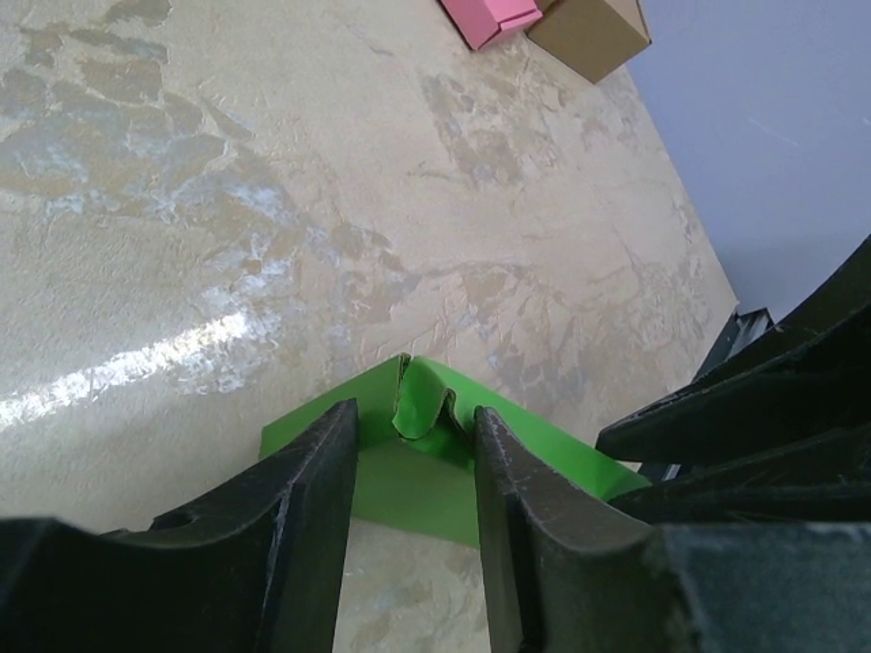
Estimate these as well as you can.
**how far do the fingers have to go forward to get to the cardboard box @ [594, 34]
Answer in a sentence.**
The forward distance from the fingertips along the tool axis to the cardboard box @ [594, 34] is 414 mm.

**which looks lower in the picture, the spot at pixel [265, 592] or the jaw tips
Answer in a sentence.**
In the picture, the spot at pixel [265, 592] appears lower than the jaw tips.

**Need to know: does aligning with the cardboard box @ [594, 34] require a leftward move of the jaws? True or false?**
False.

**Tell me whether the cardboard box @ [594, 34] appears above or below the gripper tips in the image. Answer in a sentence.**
The cardboard box @ [594, 34] appears above the gripper tips in the image.

